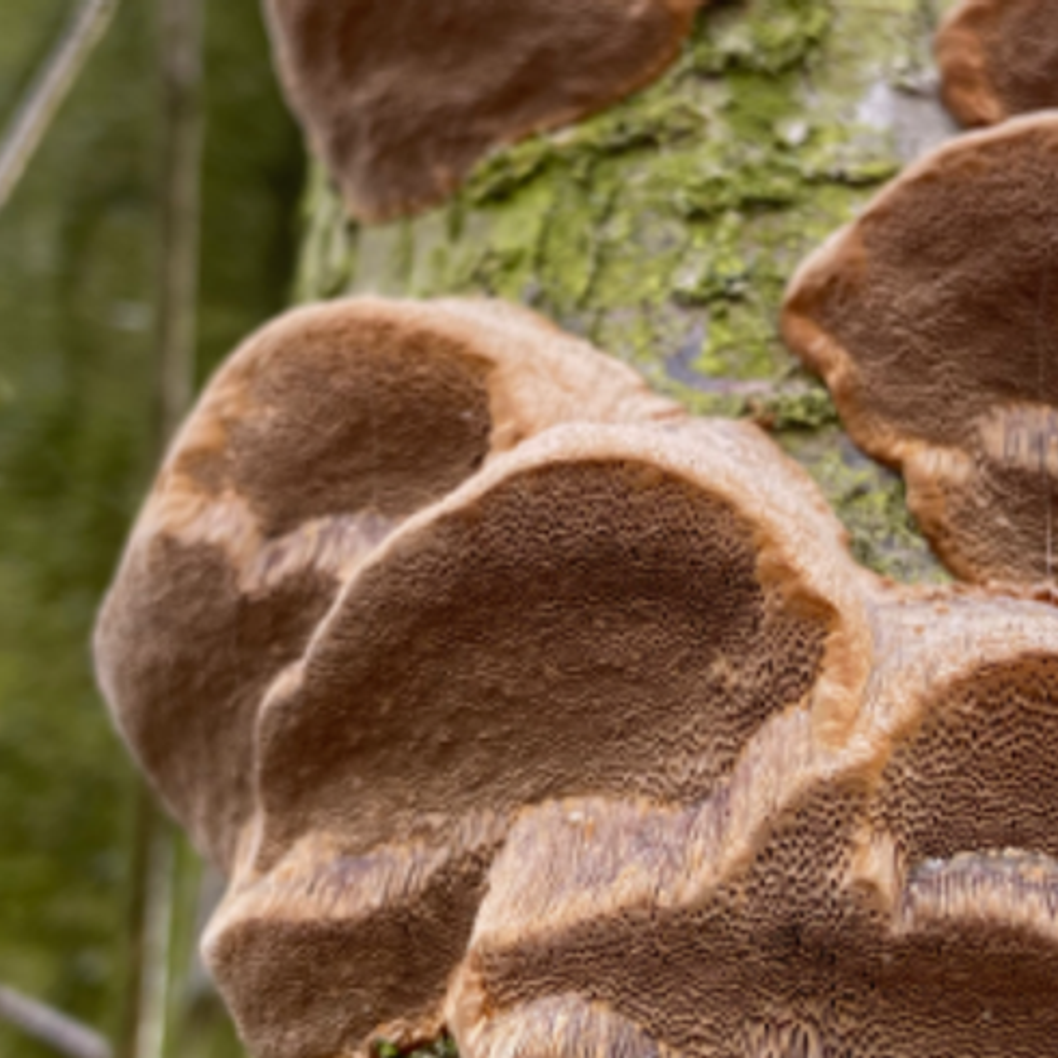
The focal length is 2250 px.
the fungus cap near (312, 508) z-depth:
8.6 inches.
